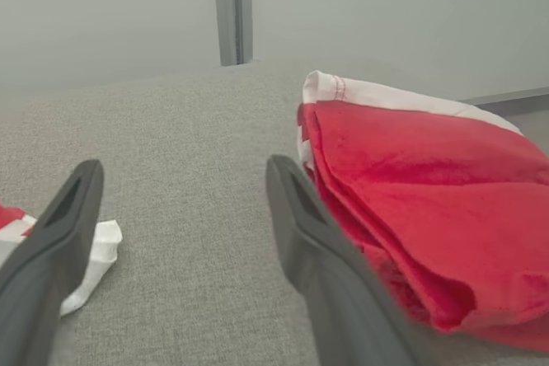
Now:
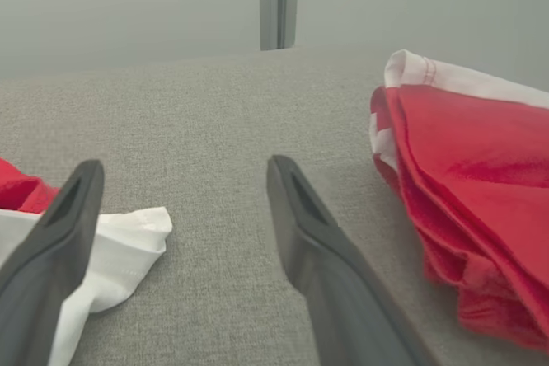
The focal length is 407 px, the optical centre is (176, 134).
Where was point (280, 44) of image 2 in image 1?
[239, 59]
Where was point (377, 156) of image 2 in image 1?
[305, 163]
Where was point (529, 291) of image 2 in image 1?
[413, 274]
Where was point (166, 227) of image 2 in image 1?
[117, 238]
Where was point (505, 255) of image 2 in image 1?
[396, 245]
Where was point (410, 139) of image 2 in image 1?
[324, 149]
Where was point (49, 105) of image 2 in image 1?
[11, 129]
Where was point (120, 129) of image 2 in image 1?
[79, 149]
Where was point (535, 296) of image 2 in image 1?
[417, 278]
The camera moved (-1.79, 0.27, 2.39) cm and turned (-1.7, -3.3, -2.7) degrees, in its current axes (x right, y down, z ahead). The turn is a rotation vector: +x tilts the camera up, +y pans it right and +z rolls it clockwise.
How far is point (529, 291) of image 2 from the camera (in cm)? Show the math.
Same point in image 1: (413, 274)
Lens distortion: too large to triangulate
Depth ≈ 13.1 cm
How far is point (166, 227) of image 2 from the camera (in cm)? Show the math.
Same point in image 1: (117, 238)
Lens distortion: small
Without the rotation = (117, 238) rotated by (1.7, 3.3, 2.7) degrees = (137, 222)
Parallax in x = 137 - 166 = -29 px
Pixels from centre = 137 - 176 = -39 px
Depth = (focal length · move right - pixels from centre · move ahead) / parallax = (407 · (-1.79) - (-39) · 2.39) / (-29) = (-728.53 - (-93.21)) / (-29) = -635.32 / (-29) = 21.9 cm
